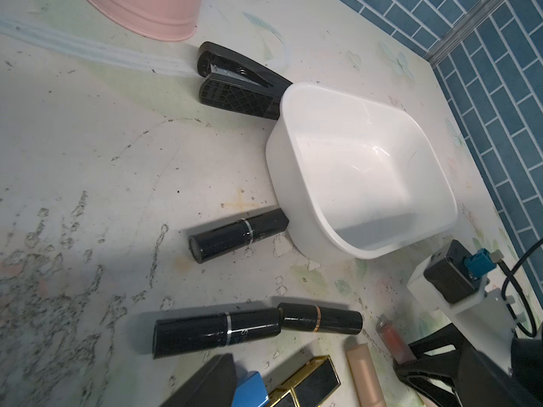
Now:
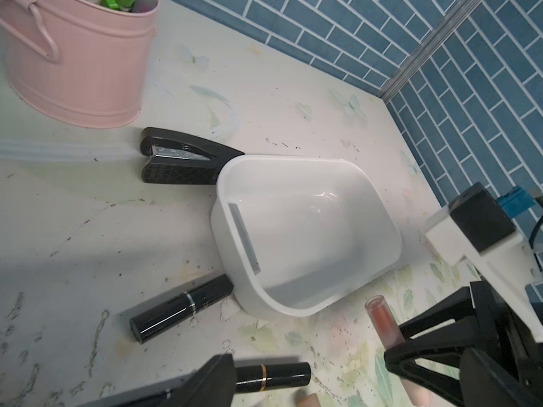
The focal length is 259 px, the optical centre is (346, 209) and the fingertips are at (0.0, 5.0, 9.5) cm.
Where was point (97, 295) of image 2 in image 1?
[156, 208]
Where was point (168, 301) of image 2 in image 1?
[225, 225]
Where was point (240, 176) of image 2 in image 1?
[301, 105]
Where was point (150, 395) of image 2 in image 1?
[208, 315]
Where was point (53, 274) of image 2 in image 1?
[115, 179]
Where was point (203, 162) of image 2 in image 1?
[261, 88]
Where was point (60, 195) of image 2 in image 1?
[119, 100]
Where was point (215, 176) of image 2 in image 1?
[273, 105]
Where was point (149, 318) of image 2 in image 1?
[210, 238]
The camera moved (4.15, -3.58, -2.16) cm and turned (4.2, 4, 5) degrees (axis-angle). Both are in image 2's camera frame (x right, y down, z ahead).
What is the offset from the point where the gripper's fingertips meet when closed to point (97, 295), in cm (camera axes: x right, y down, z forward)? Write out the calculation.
Match in image 1: (156, 208)
Lens distortion: small, but non-square pixels can throw off triangulation
Depth ≈ 19.5 cm
Right of the camera ≈ -18.8 cm
Down from the camera ≈ 6.0 cm
From the fingertips = (right, down, depth) - fingertips = (-18.8, 6.0, 19.5) - (0.0, 5.0, 9.5) = (-18.8, 1.0, 10.0) cm
Is that point where the fingertips would close? no
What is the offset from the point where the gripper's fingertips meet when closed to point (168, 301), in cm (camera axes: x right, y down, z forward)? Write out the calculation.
Match in image 1: (225, 225)
Lens distortion: small, but non-square pixels can throw off triangulation
Depth ≈ 21.0 cm
Right of the camera ≈ -14.5 cm
Down from the camera ≈ 6.9 cm
From the fingertips = (right, down, depth) - fingertips = (-14.5, 6.9, 21.0) - (0.0, 5.0, 9.5) = (-14.5, 1.9, 11.5) cm
Is that point where the fingertips would close? no
